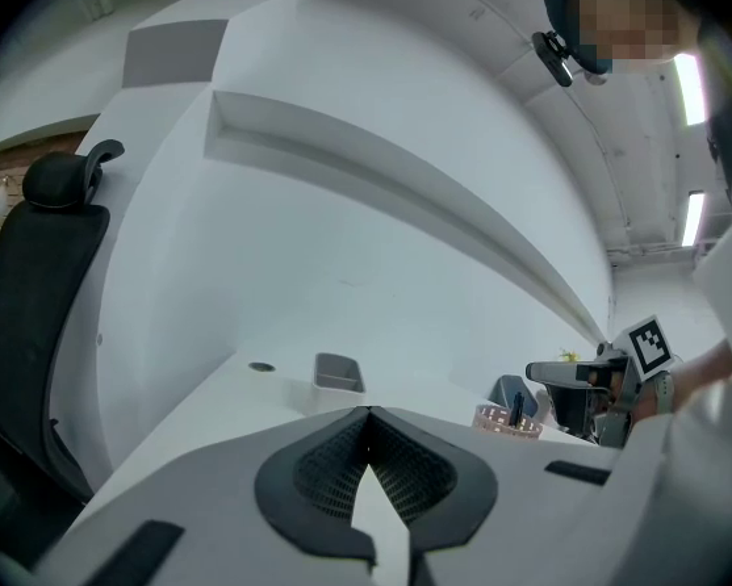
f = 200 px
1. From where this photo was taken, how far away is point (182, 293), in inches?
Looks like 18 in.
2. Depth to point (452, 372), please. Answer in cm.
Around 79 cm.
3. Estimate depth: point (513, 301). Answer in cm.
Estimated at 98 cm.
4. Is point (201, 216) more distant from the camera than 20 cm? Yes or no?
Yes
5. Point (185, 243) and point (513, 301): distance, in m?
Roughly 1.48 m in a straight line.
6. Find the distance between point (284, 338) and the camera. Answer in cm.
The camera is 56 cm from point (284, 338).
